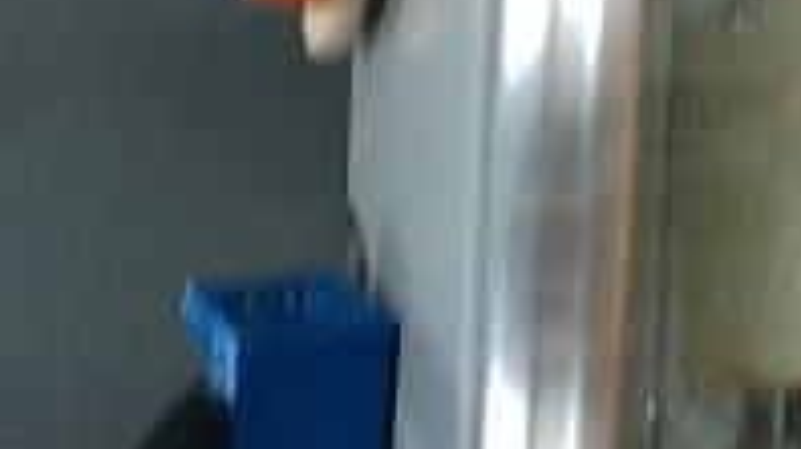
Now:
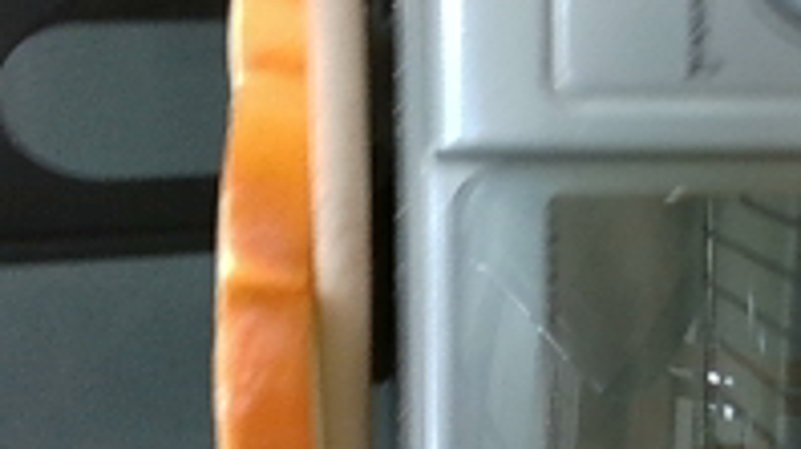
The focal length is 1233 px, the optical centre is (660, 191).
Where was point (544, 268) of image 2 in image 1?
out of view
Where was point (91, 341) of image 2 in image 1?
out of view
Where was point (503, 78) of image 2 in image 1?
out of view
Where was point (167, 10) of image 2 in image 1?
out of view
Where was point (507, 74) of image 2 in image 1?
out of view
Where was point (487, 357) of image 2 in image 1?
out of view
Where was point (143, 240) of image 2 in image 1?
out of view
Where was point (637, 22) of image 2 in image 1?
out of view
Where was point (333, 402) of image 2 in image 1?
out of view
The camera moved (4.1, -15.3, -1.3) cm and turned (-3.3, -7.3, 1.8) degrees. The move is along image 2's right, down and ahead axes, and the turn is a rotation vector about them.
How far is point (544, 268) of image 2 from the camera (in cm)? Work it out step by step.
Match in image 1: out of view, so can't triangulate
Depth ≈ 23.0 cm
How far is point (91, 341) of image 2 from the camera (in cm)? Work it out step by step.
Match in image 1: out of view, so can't triangulate
Depth ≈ 54.2 cm
